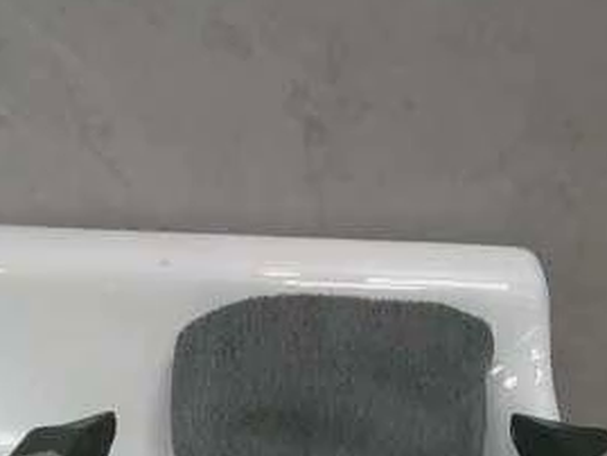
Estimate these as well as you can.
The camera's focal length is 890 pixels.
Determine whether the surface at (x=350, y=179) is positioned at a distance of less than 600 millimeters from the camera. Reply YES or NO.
YES
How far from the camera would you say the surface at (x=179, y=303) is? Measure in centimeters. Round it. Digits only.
28
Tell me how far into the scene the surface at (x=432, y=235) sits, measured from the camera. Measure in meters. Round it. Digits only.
0.28
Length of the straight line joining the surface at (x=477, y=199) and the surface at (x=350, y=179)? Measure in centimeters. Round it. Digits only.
4
